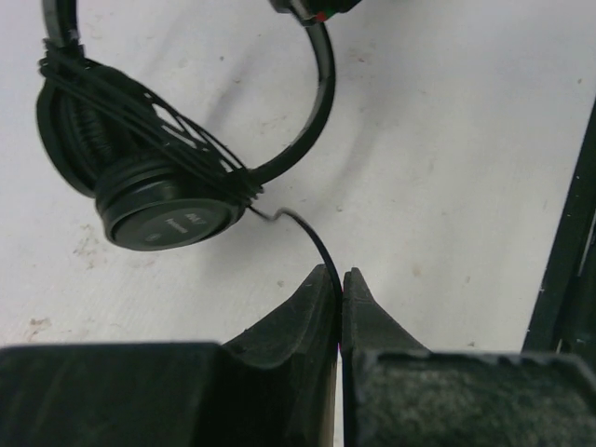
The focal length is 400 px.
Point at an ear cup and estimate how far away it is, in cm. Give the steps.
Position in the image: (162, 211)
Opposite edges: (100, 176), (201, 239)
Span in the image = sqrt((201 - 100)^2 + (239 - 176)^2) = 119 px
Physical span: about 6.2 cm
Depth = focal length * physical span / span in the image = 400 * 6.2 / 119 = 20.8 cm
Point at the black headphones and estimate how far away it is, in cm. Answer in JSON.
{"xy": [173, 188], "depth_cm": 19.5}
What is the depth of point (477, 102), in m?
0.371
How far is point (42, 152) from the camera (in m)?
0.345
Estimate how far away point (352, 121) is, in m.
0.362
